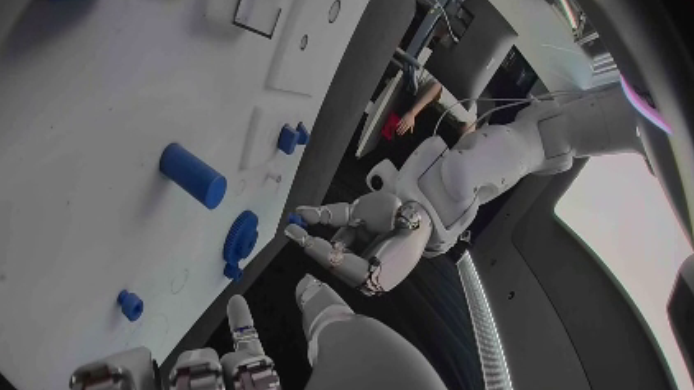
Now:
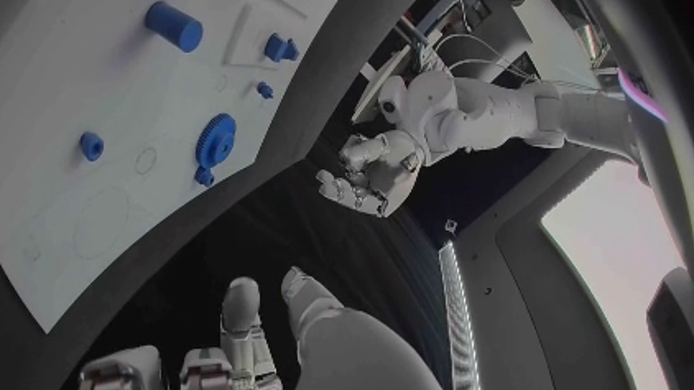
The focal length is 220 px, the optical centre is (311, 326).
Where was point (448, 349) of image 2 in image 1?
[478, 361]
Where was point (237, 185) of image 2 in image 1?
[260, 259]
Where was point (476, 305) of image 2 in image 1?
[500, 311]
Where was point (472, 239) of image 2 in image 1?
[488, 244]
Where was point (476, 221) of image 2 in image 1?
[489, 225]
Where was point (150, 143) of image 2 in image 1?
[182, 267]
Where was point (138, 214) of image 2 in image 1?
[177, 325]
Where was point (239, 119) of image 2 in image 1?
[260, 211]
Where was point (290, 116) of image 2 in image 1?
[302, 182]
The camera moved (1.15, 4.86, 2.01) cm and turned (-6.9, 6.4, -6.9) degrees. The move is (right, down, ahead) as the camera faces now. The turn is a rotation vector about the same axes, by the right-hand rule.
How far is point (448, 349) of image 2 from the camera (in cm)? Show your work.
In image 1: (478, 361)
Lens distortion: too large to triangulate
Depth by eye ≈ 167.2 cm
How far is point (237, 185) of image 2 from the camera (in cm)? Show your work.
In image 1: (260, 259)
Lens distortion: too large to triangulate
Depth by eye ≈ 39.3 cm
